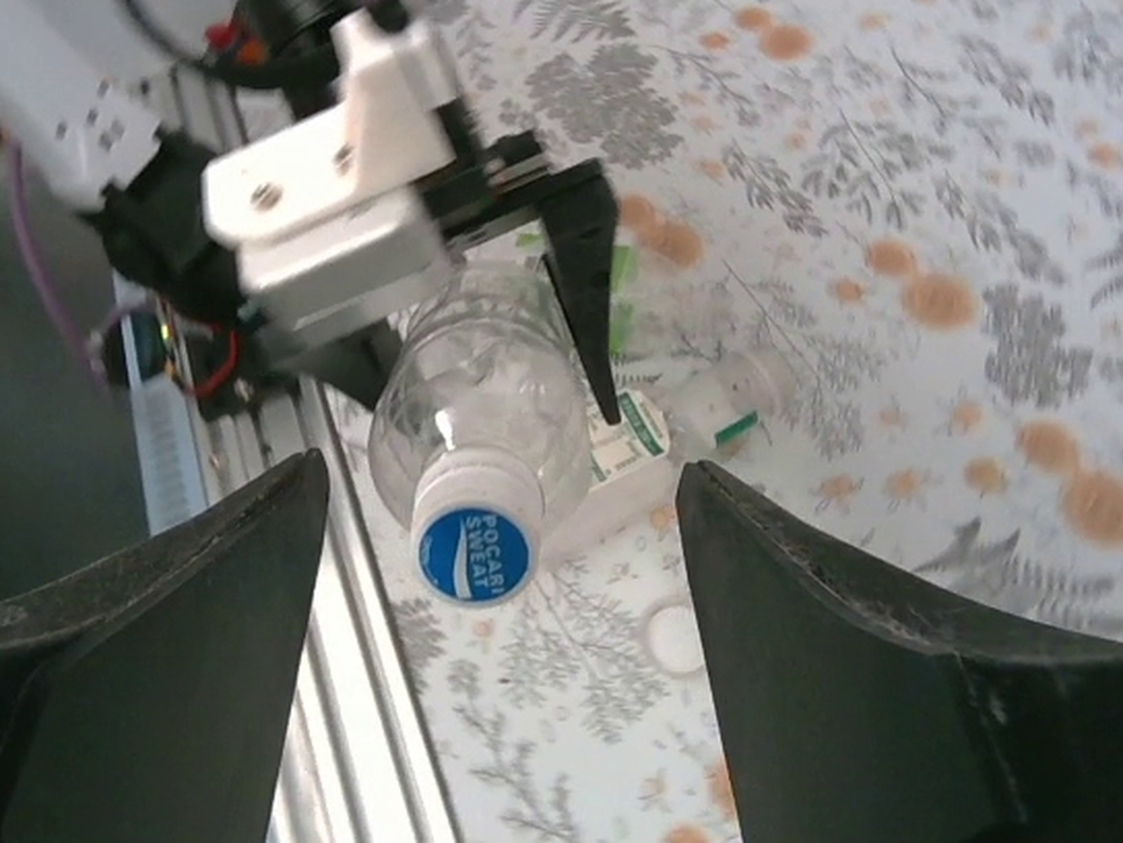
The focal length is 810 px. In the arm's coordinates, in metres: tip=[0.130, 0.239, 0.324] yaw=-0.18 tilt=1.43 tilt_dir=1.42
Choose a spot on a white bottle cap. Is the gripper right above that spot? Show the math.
White bottle cap: pixel (475, 529)
Going straight down, the gripper lands at: (528, 538)
Offset right in the picture ≈ -0.011 m
Offset up in the picture ≈ 0.001 m
Picture right, in the arm's axes = (cos(yaw), sin(yaw)) = (cos(-0.18), sin(-0.18)) = (0.984, -0.179)
Picture up, in the arm's axes = (-sin(yaw), cos(yaw)) = (0.179, 0.984)
Move = offset right × picture right + offset up × picture up = -0.011 × (0.984, -0.179) + 0.001 × (0.179, 0.984) = (-0.011, 0.003) m
Goal = tip + move = (0.130, 0.239) + (-0.011, 0.003) = (0.119, 0.242) m
Distance to move = √((-0.011)² + 0.003²) = 0.011 m
Lined up (within 0.02 m)? 0.011 < 0.02, so yes
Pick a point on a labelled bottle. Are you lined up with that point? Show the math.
Labelled bottle: pixel (479, 451)
Going straight down, the gripper lands at: (528, 538)
Offset right in the picture ≈ -0.012 m
Offset up in the picture ≈ 0.023 m
Picture right, in the arm's axes = (cos(yaw), sin(yaw)) = (cos(-0.18), sin(-0.18)) = (0.984, -0.179)
Picture up, in the arm's axes = (-sin(yaw), cos(yaw)) = (0.179, 0.984)
Move = offset right × picture right + offset up × picture up = -0.012 × (0.984, -0.179) + 0.023 × (0.179, 0.984) = (-0.008, 0.025) m
Goal = tip + move = (0.130, 0.239) + (-0.008, 0.025) = (0.122, 0.264) m
Distance to move = √((-0.008)² + 0.025²) = 0.026 m
Lined up (within 0.02 m)? 0.026 ≥ 0.02, so no
